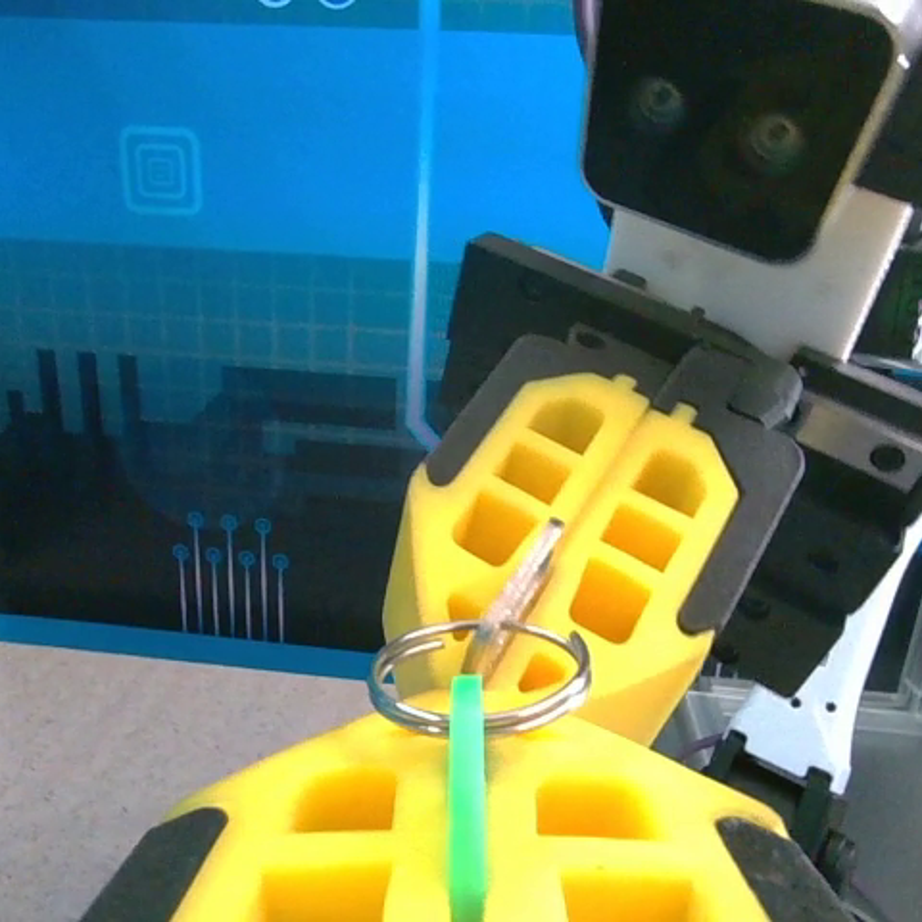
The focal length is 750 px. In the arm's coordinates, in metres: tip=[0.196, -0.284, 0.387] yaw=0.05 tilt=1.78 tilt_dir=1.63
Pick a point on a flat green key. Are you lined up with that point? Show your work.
Flat green key: pixel (469, 807)
Spot straight below the gripper: (467, 734)
Offset right in the picture ≈ 0.000 m
Offset up in the picture ≈ -0.027 m
Picture right, in the arm's axes = (cos(yaw), sin(yaw)) = (cos(0.05), sin(0.05)) = (0.999, 0.050)
Picture up, in the arm's axes = (-sin(yaw), cos(yaw)) = (-0.050, 0.999)
Move = offset right × picture right + offset up × picture up = 0.000 × (0.999, 0.050) + (-0.027) × (-0.050, 0.999) = (0.001, -0.027) m
Target = tip + move = (0.196, -0.284) + (0.001, -0.027) = (0.197, -0.311) m
Length of the move = √(0.001² + (-0.027)²) = 0.027 m
Lined up (within 0.02 m)? 0.027 ≥ 0.02, so no
